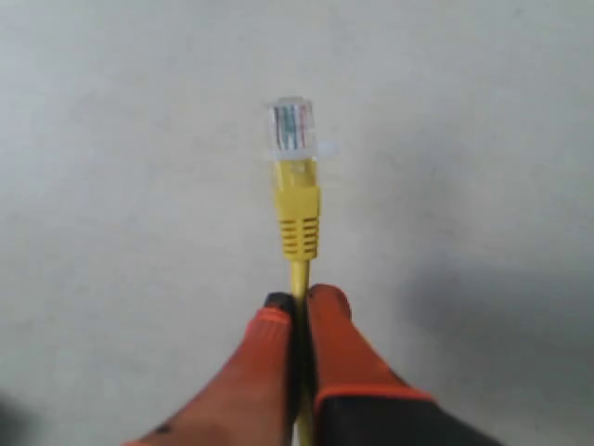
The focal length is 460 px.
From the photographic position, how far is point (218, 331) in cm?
16.4

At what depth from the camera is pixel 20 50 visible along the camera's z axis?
0.140 m

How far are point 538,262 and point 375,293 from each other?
56mm

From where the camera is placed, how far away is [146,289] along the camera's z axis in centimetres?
16.0

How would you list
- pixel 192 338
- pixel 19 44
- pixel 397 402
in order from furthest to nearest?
pixel 192 338 → pixel 19 44 → pixel 397 402

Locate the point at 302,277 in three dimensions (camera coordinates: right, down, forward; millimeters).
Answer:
(2, 18, 112)

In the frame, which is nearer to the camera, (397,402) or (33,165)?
(397,402)

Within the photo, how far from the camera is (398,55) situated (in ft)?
0.461

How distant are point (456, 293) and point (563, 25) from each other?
0.297 feet

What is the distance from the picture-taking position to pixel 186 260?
0.158m

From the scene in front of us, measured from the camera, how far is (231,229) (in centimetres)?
15.5

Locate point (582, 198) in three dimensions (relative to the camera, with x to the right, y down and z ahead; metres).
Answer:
(0.094, -0.002, 0.152)

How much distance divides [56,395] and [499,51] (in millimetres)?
192

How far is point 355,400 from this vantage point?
0.226ft

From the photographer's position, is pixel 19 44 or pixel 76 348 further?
pixel 76 348

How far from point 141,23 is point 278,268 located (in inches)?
3.49

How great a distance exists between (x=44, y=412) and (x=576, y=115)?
0.211m

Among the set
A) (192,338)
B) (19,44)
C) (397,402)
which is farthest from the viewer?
(192,338)

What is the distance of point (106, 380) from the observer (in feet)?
0.552

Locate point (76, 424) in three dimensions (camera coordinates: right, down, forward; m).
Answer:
(-0.082, 0.082, 0.172)

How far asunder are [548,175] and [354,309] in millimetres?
78

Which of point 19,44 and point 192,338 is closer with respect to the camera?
point 19,44

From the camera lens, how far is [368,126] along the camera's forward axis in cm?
14.6
